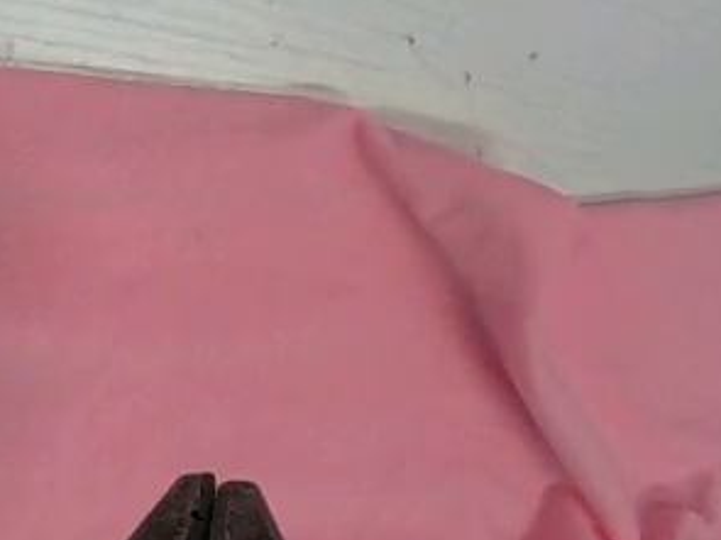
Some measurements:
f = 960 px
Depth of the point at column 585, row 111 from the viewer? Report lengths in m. 0.264 meters
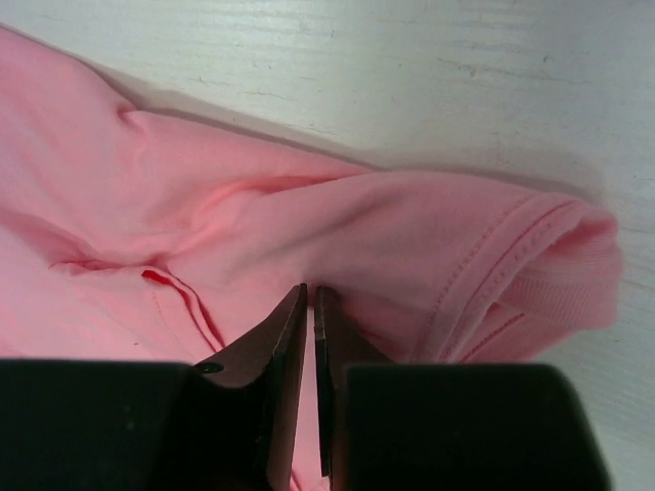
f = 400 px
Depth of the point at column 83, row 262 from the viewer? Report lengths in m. 0.216 meters
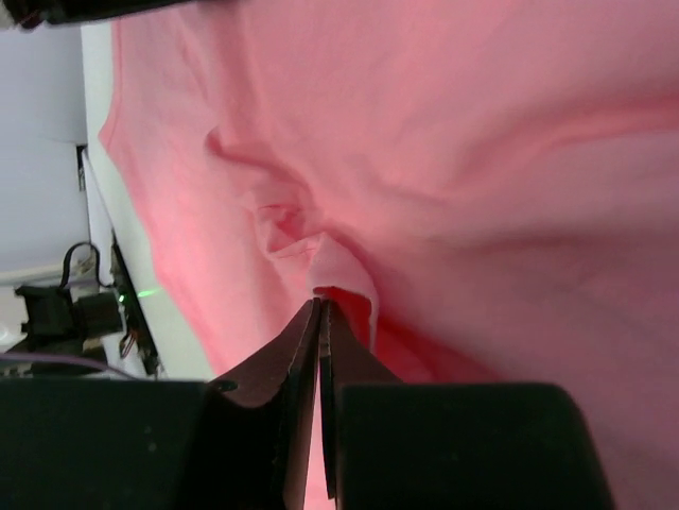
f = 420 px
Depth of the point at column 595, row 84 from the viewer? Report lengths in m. 0.085 meters
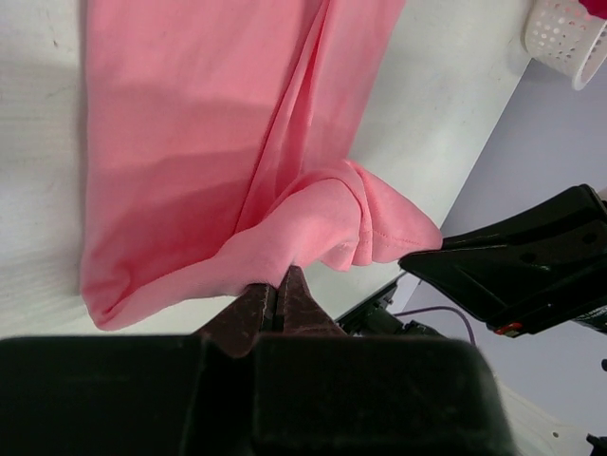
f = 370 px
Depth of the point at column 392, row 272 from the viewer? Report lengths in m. 0.661 meters
